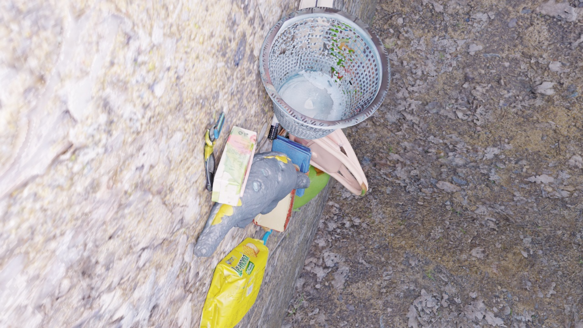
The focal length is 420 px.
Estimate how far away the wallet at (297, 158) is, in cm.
99.4
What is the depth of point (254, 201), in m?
0.72
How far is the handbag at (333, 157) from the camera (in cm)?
100.6
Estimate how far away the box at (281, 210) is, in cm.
97.0
